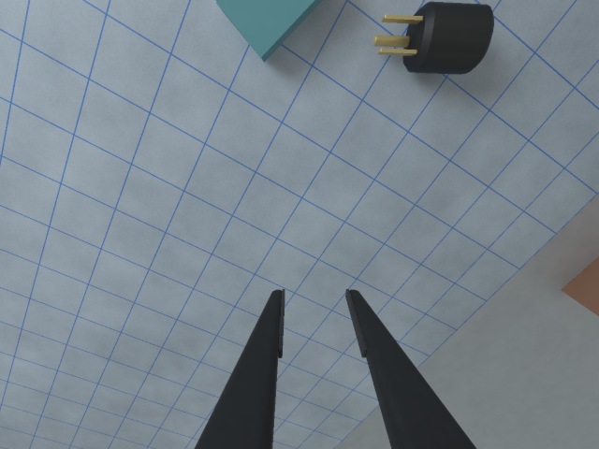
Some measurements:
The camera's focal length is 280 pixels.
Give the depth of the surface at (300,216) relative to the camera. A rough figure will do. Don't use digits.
eighteen centimetres
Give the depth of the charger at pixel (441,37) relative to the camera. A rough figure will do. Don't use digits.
twelve centimetres
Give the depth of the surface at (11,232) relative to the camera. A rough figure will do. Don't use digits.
eighteen centimetres
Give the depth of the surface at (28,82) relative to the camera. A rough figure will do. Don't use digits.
fifteen centimetres
